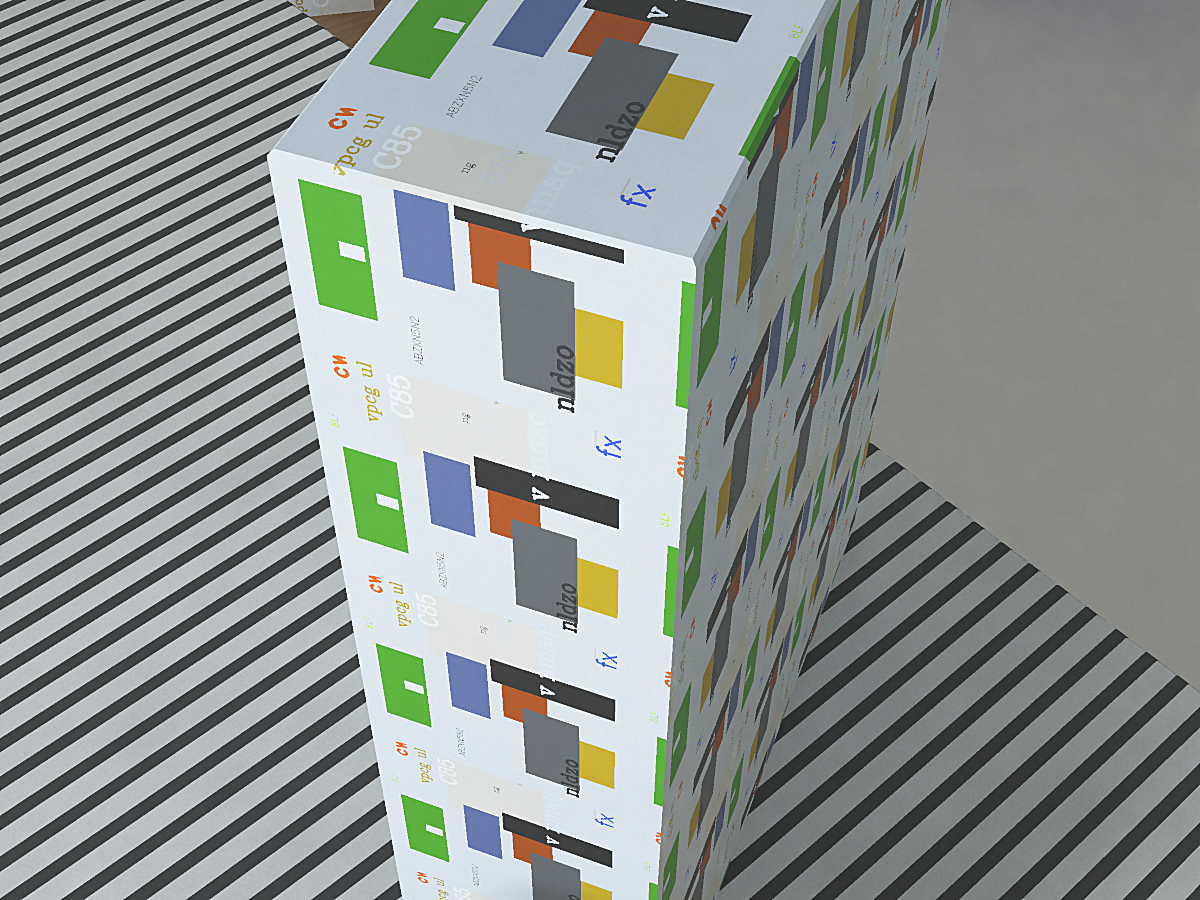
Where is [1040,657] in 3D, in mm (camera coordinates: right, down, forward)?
(130, 61, 507)

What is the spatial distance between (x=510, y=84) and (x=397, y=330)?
38 millimetres

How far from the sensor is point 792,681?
488 millimetres

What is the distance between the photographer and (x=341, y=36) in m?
1.314

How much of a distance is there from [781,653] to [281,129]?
0.336 metres

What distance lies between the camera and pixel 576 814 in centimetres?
32.8

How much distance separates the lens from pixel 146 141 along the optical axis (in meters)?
0.662

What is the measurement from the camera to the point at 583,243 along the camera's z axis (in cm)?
21.7

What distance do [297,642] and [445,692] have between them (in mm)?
206

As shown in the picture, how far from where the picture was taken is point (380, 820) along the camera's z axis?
47.1 centimetres

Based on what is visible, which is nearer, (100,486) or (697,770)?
(697,770)

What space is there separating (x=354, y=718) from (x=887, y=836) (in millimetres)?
154

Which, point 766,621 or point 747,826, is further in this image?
point 747,826

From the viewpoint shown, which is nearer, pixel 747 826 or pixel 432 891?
pixel 432 891

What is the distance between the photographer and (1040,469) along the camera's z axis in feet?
4.714

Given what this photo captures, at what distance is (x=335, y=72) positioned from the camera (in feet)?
0.778

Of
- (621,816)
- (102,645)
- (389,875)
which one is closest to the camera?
(621,816)

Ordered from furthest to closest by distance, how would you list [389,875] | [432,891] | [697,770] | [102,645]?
1. [102,645]
2. [389,875]
3. [432,891]
4. [697,770]

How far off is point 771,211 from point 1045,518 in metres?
1.204

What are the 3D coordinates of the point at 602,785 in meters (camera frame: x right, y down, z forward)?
(0.000, 0.062, 0.316)

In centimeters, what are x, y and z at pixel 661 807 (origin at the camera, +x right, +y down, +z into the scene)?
(1.1, 6.6, 31.4)

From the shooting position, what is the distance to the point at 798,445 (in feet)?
1.163

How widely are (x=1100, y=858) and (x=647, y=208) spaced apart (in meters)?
0.312
